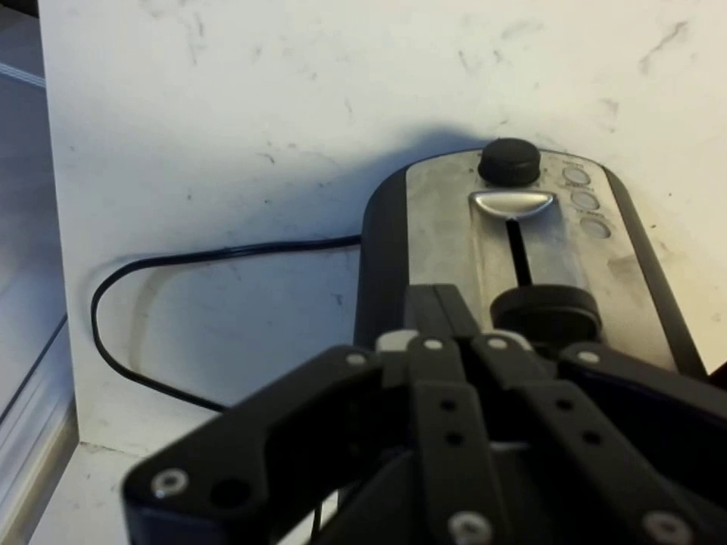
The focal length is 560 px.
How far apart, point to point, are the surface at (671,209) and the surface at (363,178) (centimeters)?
about 18.0 cm
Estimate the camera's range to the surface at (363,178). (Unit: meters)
about 0.333 m
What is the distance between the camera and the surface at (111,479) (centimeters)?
about 56.1 cm
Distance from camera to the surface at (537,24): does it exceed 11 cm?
yes
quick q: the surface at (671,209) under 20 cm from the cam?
no
